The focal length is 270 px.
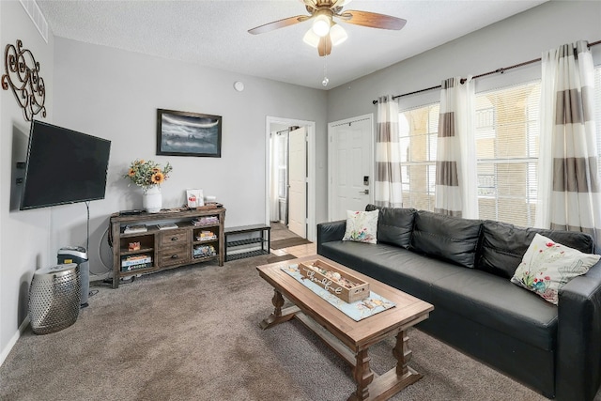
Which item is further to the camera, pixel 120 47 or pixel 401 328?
pixel 120 47

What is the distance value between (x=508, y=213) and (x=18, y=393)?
3967 millimetres

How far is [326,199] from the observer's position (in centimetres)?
508

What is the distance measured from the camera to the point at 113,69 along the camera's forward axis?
3.22 m

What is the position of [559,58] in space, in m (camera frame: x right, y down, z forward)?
(2.11, -1.16, 2.23)

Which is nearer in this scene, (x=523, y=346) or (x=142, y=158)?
(x=523, y=346)

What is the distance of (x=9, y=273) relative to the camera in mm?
1938

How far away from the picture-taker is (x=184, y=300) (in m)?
2.70

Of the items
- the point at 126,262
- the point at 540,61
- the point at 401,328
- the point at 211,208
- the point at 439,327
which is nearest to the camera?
the point at 401,328

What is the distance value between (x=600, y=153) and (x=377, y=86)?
2.55 meters

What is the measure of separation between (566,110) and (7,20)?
418 centimetres

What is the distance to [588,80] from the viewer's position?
6.92ft

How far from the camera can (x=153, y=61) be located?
344cm

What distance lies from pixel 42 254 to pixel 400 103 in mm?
4383

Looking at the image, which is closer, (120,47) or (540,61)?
(540,61)

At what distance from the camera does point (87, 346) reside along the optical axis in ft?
6.47

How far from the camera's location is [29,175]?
193cm

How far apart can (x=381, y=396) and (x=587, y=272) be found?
141 centimetres

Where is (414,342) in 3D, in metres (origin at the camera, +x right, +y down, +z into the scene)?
(0.84, 1.05, 2.02)

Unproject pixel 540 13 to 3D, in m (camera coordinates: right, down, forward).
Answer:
(2.12, -1.65, 2.42)

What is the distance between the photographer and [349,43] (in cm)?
312

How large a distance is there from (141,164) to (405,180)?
3.32m

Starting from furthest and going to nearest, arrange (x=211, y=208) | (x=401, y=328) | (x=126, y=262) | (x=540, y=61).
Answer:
(x=211, y=208) → (x=126, y=262) → (x=540, y=61) → (x=401, y=328)
